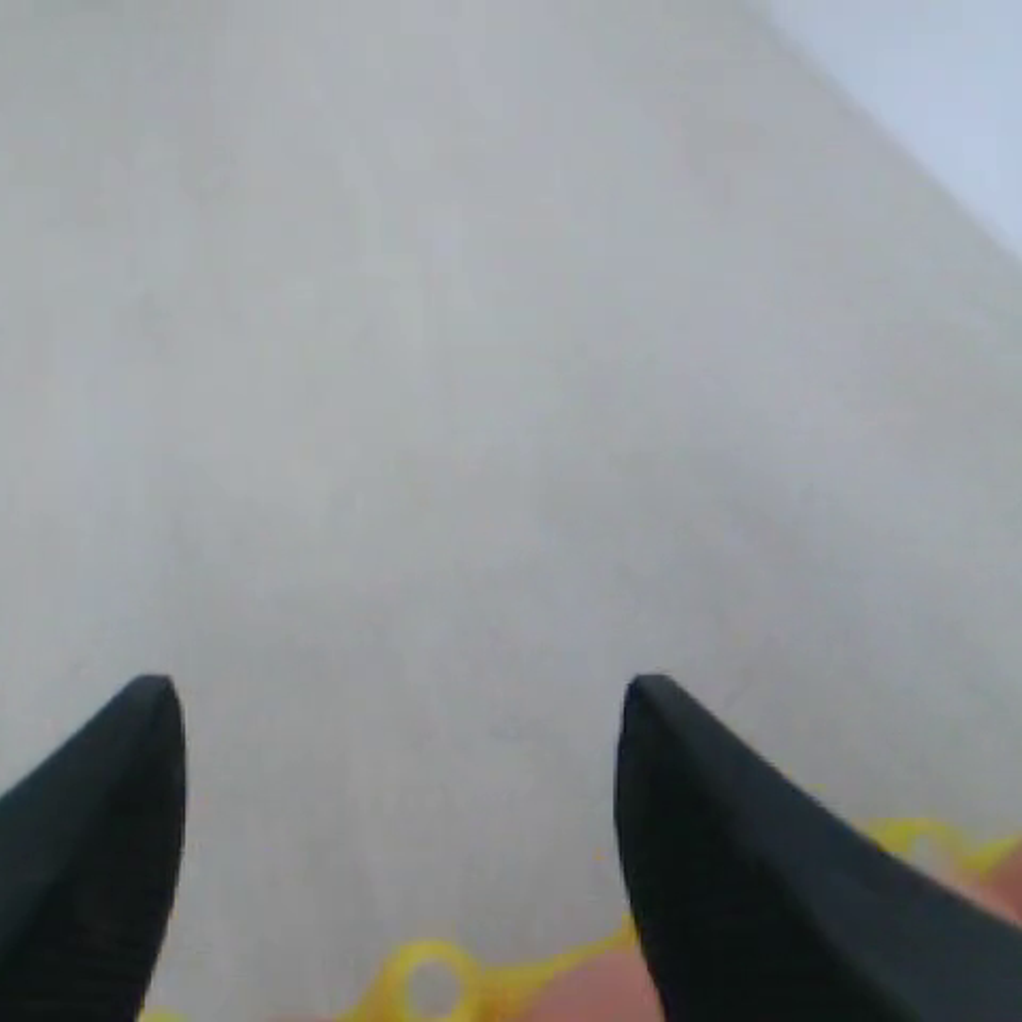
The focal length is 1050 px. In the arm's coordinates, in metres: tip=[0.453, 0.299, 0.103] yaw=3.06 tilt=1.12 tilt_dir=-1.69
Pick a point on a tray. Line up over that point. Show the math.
Tray: at (431, 984)
Where the gripper would land: below the picture
Gap right in the picture ≈ 0.017 m
Gap up in the picture ≈ 0.011 m
Picture right, in the arm's axes = (cos(yaw), sin(yaw)) = (cos(3.06), sin(3.06)) = (-0.997, 0.082)
Picture up, in the arm's axes = (-sin(yaw), cos(yaw)) = (-0.082, -0.997)
Move = gap right * picture right + gap up * picture up = 0.017 * (-0.997, 0.082) + 0.011 * (-0.082, -0.997) = (-0.018, -0.010) m
New position = tip + move = (0.453, 0.299) + (-0.018, -0.010) = (0.435, 0.289) m
Length of the move = sqrt((-0.018)^2 + (-0.010)^2) = 0.021 m
Lined up already (within 0.02 m)? 0.021 >= 0.02, so no
